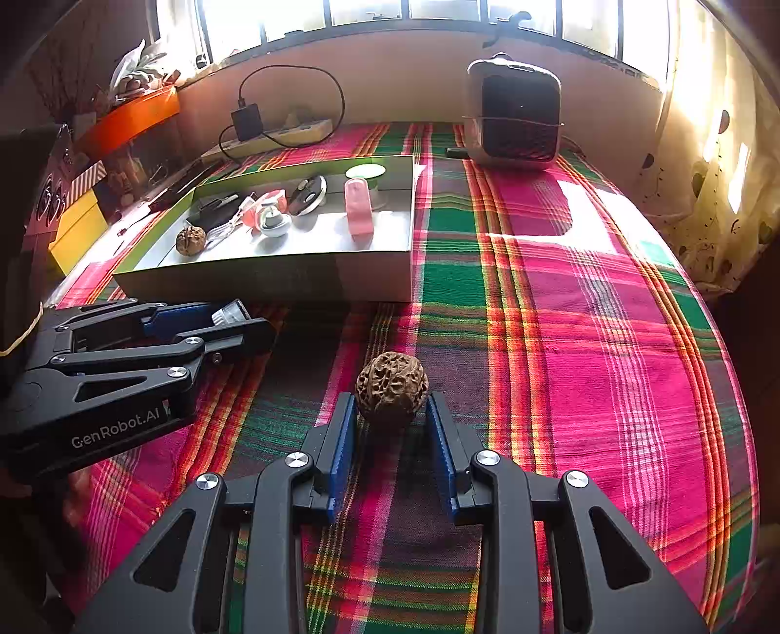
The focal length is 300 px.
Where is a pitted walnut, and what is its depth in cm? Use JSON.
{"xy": [391, 388], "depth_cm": 10.8}
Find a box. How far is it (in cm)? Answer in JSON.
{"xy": [315, 263], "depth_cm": 15.1}
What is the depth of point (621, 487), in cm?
9.1
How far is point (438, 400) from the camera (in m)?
0.112
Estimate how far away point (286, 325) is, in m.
0.166
